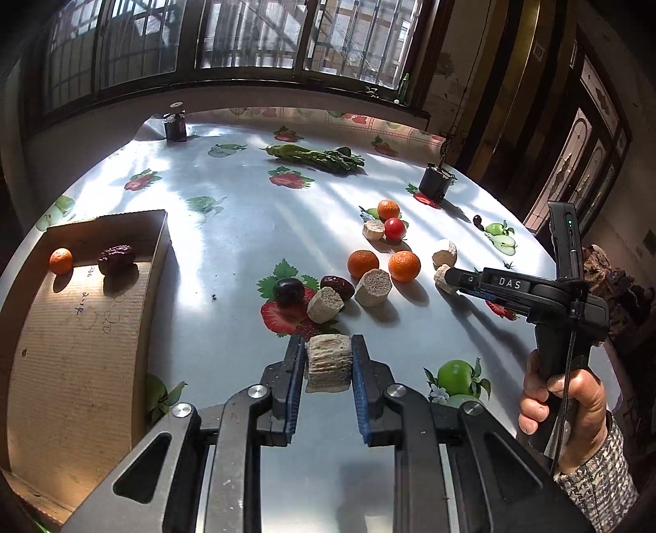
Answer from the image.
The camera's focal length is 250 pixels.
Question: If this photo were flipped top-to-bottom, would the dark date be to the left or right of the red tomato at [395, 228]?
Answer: left

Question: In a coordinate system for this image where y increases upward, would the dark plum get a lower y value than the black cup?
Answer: yes

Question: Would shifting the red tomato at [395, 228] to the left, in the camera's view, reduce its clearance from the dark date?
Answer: yes

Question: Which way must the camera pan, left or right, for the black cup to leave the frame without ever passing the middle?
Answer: left

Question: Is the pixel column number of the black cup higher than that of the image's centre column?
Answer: yes

